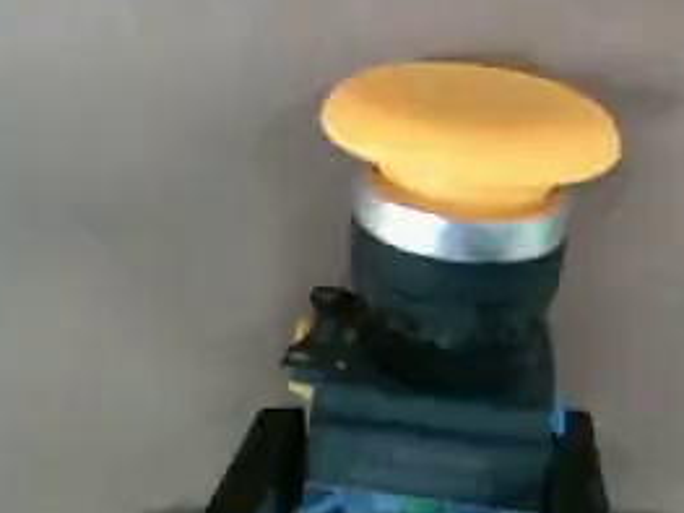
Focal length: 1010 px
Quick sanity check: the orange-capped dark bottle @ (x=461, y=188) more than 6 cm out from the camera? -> yes
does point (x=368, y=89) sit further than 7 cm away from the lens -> yes
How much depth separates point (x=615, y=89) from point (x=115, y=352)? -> 3.0 cm
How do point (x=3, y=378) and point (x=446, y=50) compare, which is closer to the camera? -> point (x=446, y=50)
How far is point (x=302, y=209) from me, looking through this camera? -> 15.8 cm
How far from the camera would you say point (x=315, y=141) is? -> 15.3 cm
